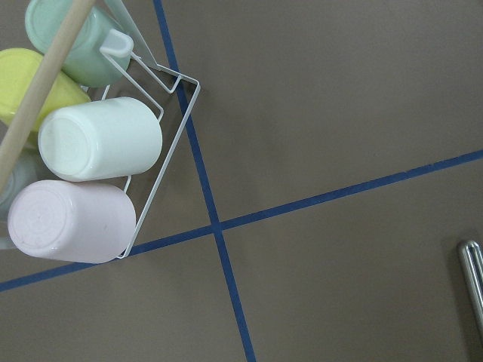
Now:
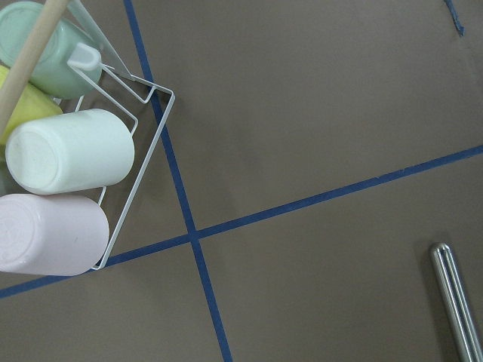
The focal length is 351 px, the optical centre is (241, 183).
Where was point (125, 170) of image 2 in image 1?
[153, 158]
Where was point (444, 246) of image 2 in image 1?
[473, 244]
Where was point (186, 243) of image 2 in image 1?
[209, 234]
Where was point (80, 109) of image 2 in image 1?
[107, 98]
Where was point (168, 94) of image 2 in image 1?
[194, 84]
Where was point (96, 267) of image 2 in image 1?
[121, 256]
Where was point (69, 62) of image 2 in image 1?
[102, 48]
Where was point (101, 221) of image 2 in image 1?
[128, 209]
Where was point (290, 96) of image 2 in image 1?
[317, 87]
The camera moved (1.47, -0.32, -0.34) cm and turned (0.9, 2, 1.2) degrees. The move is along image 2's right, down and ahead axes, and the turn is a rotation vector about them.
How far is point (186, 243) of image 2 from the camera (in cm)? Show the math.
Match in image 1: (209, 234)
Lens distortion: small
Without the rotation = (209, 234) rotated by (-0.9, -2, -1.2) degrees = (198, 241)
Disparity in x = 198 - 186 = 12 px
Pixels from centre = 198 - 241 = -43 px
Depth = (focal length * move right - pixels from centre * move ahead) / disparity = (351 * 1.47 - (-43) * (-0.34)) / 12 = (515.97 - 14.62) / 12 = 501.35 / 12 = 41.8 cm
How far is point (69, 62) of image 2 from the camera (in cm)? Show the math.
Match in image 1: (102, 48)
Lens distortion: small
Without the rotation = (102, 48) rotated by (-0.9, -2, -1.2) degrees = (86, 55)
Disparity in x = 86 - 69 = 17 px
Pixels from centre = 86 - 241 = -155 px
Depth = (focal length * move right - pixels from centre * move ahead) / disparity = (351 * 1.47 - (-155) * (-0.34)) / 17 = (515.97 - 52.7) / 17 = 463.27 / 17 = 27.3 cm
